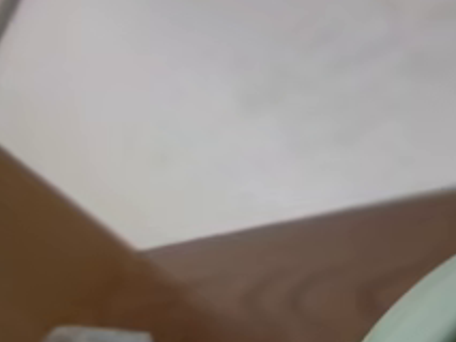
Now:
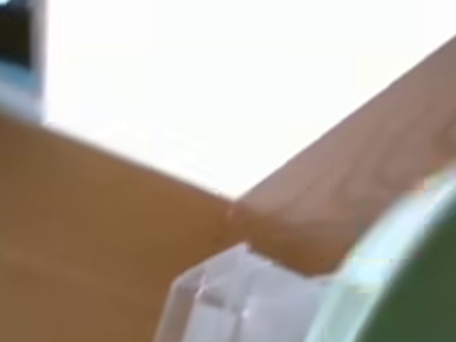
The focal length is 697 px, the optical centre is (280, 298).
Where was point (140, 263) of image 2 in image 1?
[21, 287]
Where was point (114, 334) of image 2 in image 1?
out of view
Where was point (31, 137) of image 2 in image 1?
out of view
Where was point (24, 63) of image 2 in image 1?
out of view
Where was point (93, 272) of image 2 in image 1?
out of view
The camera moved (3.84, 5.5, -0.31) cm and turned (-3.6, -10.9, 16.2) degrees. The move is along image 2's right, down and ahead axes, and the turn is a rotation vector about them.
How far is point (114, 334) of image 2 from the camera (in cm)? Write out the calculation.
Match in image 1: out of view, so can't triangulate
Estimated depth ~ 117.1 cm
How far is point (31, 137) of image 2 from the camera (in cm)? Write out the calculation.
Match in image 1: out of view, so can't triangulate
Estimated depth ~ 114.7 cm
